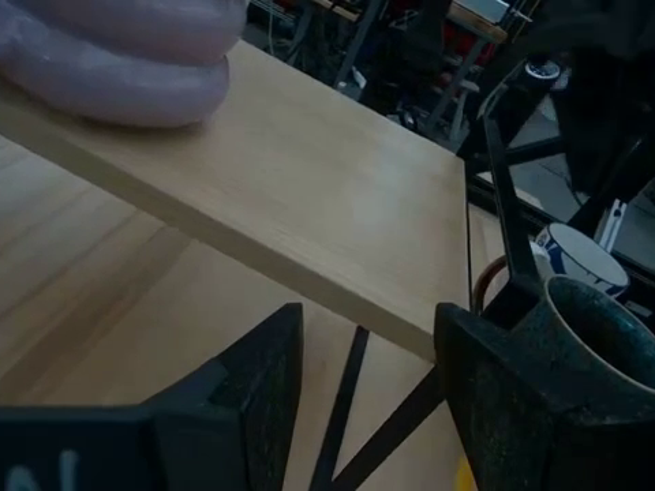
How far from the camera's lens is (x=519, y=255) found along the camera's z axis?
0.463 ft

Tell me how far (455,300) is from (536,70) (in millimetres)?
234

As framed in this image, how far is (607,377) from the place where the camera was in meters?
0.25

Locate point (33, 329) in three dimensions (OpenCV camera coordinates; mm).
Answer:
(-161, 46, 242)

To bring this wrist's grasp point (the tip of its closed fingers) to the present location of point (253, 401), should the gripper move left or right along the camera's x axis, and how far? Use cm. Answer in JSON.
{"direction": "left", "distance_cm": 2.2}

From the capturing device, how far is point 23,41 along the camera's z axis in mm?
131

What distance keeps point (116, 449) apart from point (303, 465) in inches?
9.44

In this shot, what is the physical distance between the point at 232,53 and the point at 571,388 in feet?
0.87

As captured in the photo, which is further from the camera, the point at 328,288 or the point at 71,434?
the point at 328,288

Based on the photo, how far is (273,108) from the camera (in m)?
0.23

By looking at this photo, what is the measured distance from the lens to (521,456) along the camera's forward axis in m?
0.07

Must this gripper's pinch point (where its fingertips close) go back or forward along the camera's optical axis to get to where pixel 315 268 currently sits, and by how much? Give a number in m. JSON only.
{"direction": "forward", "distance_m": 0.039}

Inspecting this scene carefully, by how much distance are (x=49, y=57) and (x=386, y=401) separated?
27.3 cm

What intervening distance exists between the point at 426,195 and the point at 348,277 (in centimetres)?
10.0

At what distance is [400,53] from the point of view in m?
0.57

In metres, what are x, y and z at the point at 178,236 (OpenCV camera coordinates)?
(-0.116, -0.007, 0.346)

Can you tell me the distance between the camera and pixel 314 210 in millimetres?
172

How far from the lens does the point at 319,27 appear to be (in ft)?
9.16

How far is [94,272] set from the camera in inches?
11.31

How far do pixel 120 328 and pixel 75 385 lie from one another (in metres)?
0.04

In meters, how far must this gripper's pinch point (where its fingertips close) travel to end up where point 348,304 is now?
0.04

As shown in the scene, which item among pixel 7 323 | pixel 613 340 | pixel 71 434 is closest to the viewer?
pixel 71 434

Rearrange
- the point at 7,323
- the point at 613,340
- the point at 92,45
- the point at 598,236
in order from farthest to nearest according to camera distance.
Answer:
the point at 598,236
the point at 613,340
the point at 7,323
the point at 92,45

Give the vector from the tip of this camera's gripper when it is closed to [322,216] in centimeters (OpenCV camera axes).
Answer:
(-1.4, -3.1, 6.2)

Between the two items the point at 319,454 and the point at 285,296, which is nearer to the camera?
the point at 319,454

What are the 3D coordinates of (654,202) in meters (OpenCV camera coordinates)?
(3.292, -0.433, 4.358)

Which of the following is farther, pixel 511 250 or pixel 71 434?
pixel 511 250
